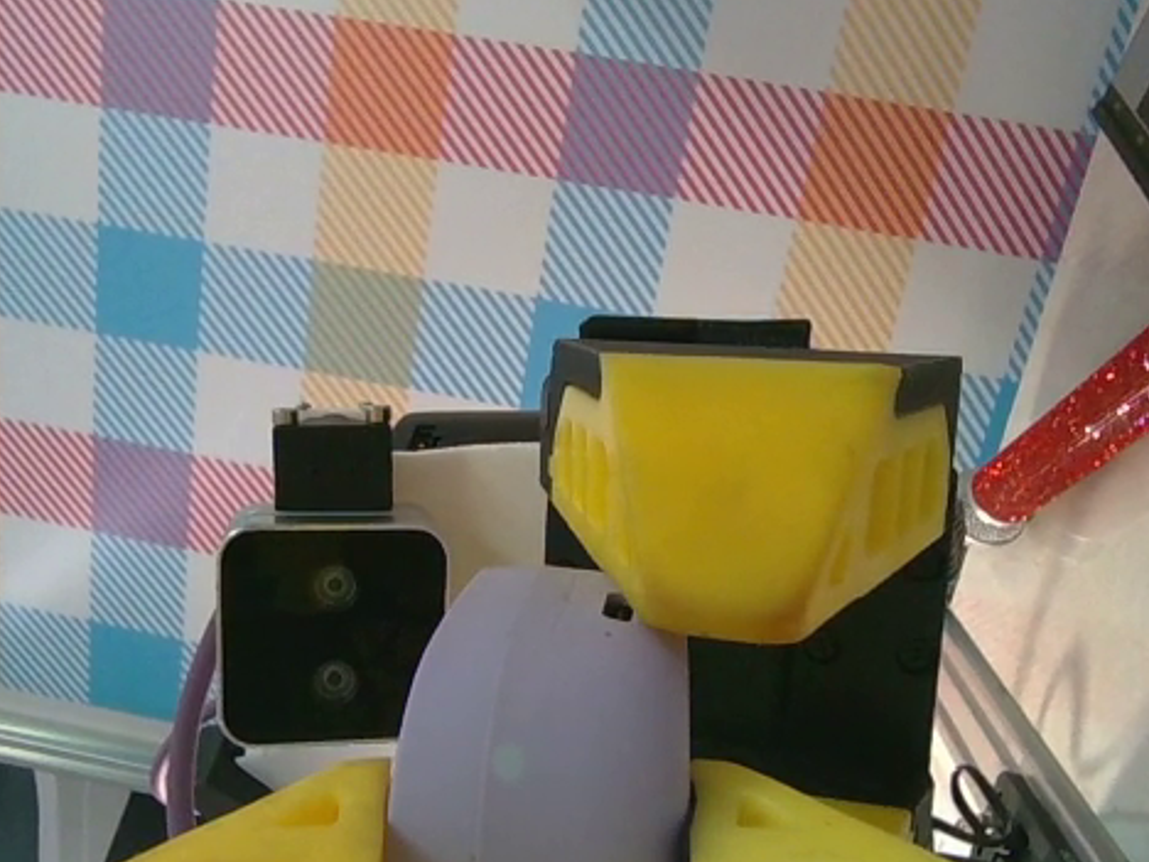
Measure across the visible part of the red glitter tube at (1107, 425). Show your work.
True size ≈ 3.8 cm
Edges: (1079, 387), (1124, 448)
Size in pixels = sqrt((1124 - 1079)^2 + (448 - 387)^2) = 76 px
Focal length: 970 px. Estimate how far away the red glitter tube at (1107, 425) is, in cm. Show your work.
Depth = focal length * true size / size in pixels = 970 * 3.8 / 76 = 48.5 cm
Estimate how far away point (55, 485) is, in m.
0.823
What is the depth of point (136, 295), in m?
0.764
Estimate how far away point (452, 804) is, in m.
0.081
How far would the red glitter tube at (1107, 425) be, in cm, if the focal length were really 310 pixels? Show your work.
Depth = focal length * true size / size in pixels = 310 * 3.8 / 76 = 15.5 cm
